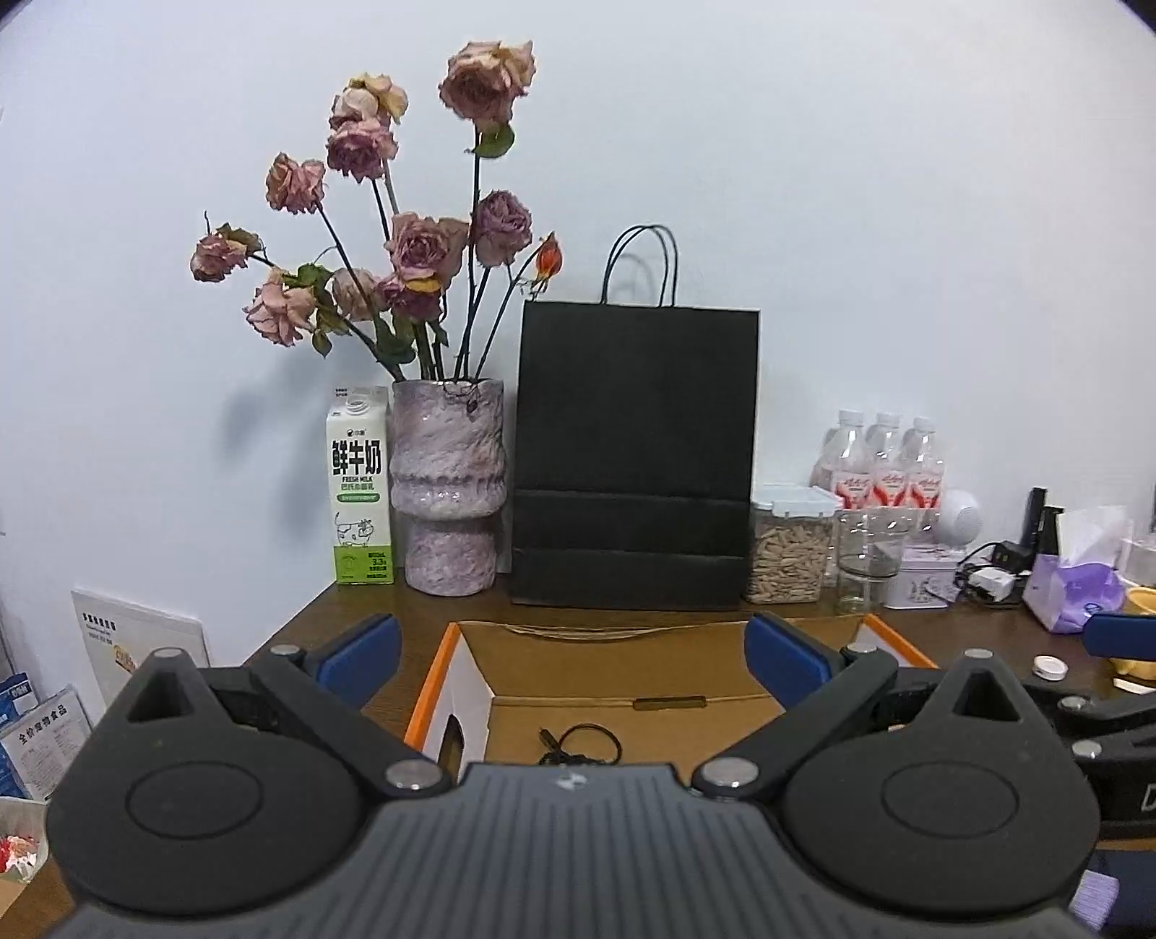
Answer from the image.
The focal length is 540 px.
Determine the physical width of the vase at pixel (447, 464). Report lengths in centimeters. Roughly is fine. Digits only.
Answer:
13
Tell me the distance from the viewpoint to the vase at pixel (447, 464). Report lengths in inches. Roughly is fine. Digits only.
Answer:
22
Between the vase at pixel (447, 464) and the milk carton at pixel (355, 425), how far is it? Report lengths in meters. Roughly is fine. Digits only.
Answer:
0.13
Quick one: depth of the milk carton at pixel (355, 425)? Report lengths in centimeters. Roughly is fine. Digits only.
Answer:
58
